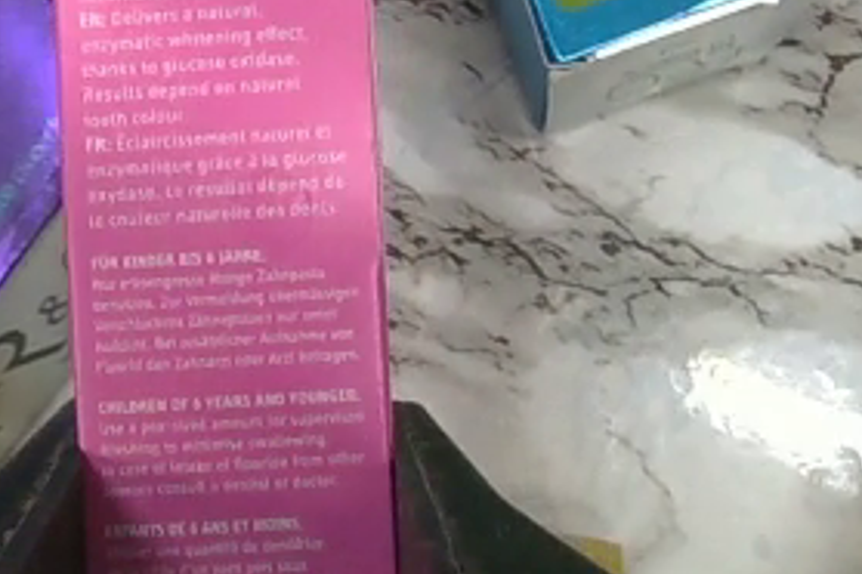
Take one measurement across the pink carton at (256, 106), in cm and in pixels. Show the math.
Physical size ≈ 3.1 cm
Endpoints: (67, 116), (376, 101)
Size in pixels = √((376 − 67)² + (116 − 101)²) = 309 px
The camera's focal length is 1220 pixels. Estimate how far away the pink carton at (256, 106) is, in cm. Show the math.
Distance from the camera = focal length × physical size / size in pixels = 1220 × 3.1 / 309 = 12.2 cm
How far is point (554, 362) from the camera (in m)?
0.232
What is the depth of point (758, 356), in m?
0.225
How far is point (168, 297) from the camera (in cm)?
12.1
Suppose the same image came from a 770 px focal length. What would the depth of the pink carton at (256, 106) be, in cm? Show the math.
Distance from the camera = focal length × physical size / size in pixels = 770 × 3.1 / 309 = 7.7 cm
